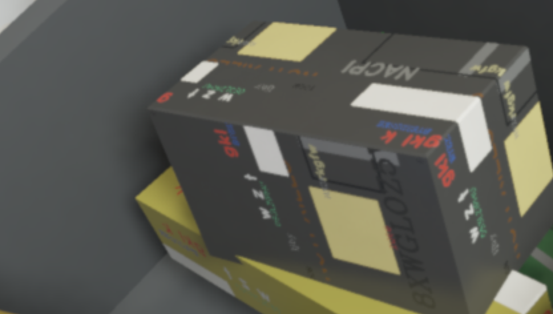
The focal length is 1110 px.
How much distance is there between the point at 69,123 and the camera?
18.32 inches

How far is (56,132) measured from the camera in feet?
1.52

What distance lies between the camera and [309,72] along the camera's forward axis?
0.40 m

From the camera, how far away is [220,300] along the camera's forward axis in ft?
1.76

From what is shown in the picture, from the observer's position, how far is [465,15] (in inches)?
18.80

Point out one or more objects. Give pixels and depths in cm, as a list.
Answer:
- box (366, 161): 35.2 cm

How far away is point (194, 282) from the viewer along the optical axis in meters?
0.55

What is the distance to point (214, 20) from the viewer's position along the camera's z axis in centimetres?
50.0

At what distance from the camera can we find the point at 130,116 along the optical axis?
0.49 metres
